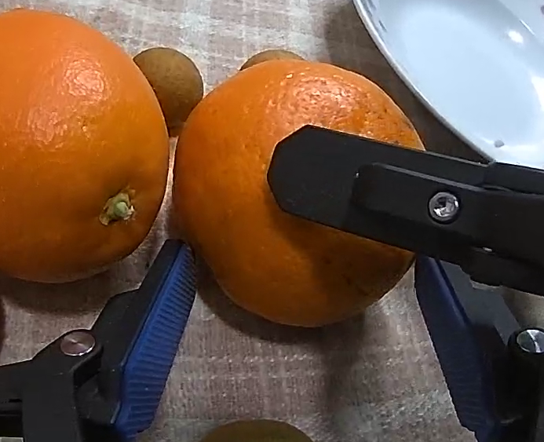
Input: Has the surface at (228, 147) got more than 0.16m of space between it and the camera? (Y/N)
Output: N
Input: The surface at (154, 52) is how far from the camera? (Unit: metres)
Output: Around 0.147m
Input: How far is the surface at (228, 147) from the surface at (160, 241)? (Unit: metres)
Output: Around 0.048m
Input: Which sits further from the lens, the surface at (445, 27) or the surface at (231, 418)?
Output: The surface at (445, 27)
